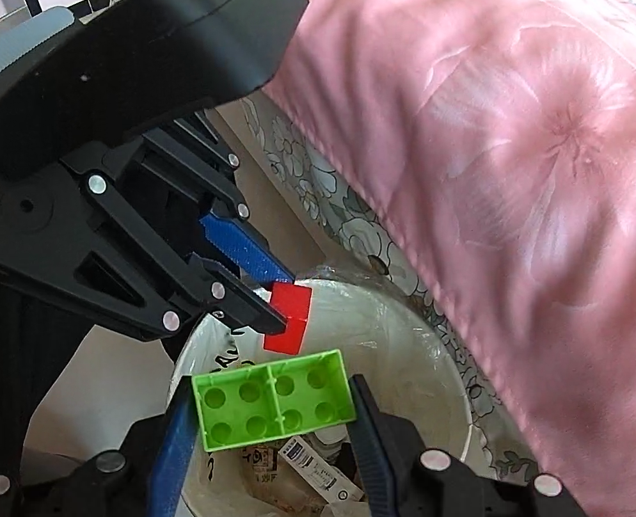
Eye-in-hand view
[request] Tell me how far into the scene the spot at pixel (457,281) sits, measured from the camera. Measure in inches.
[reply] Roughly 8.3 in
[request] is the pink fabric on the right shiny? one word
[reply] yes
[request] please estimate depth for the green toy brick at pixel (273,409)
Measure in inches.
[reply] Roughly 4.0 in
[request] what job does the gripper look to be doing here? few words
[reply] dropping toy blocks into a trash bin
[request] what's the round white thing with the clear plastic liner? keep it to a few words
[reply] a trash bin
